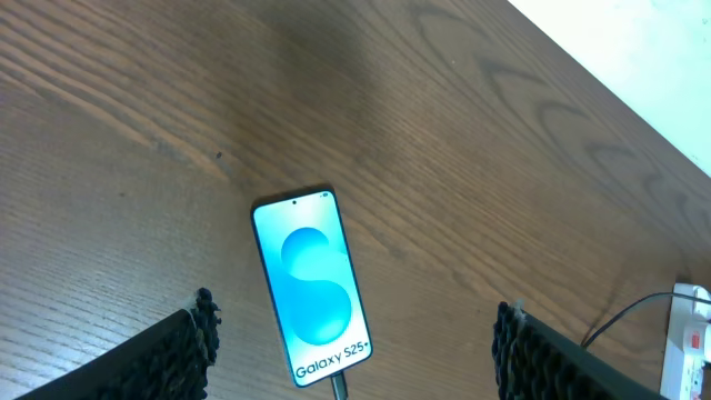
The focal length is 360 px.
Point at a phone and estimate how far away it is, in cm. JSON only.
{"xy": [297, 223], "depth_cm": 30.3}
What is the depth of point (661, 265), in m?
0.537
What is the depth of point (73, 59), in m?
0.256
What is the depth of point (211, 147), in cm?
28.9
